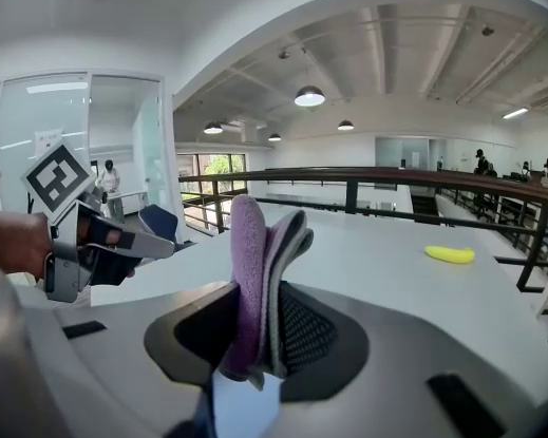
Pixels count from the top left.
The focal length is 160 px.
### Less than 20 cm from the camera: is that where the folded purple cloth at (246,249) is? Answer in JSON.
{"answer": true}

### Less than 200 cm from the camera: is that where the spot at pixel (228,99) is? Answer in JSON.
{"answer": false}

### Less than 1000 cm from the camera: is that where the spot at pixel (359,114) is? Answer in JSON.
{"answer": true}

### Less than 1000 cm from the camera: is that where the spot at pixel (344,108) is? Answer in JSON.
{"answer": true}

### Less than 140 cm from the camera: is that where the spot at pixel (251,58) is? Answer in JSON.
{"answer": false}

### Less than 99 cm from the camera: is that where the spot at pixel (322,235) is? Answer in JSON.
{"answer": true}

